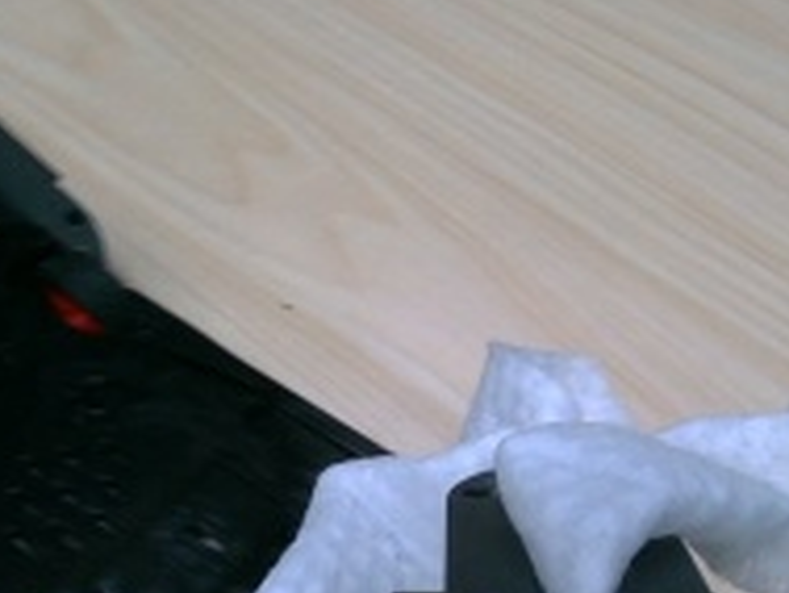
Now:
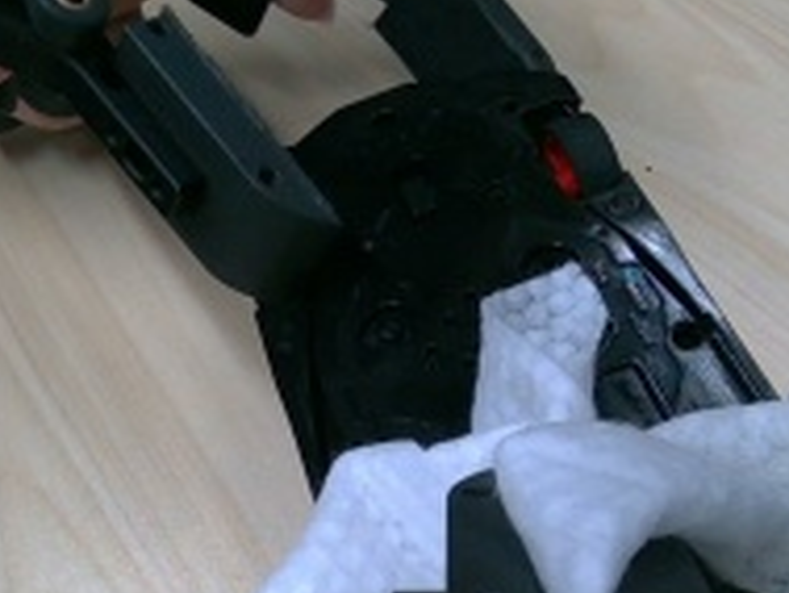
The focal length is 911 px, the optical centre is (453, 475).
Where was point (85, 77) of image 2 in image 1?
moved
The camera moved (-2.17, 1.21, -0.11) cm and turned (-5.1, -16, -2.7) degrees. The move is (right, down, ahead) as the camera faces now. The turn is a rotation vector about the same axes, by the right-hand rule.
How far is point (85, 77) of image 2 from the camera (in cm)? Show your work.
Match in image 1: it moved, so can't triangulate
Depth by eye ≈ 12.9 cm
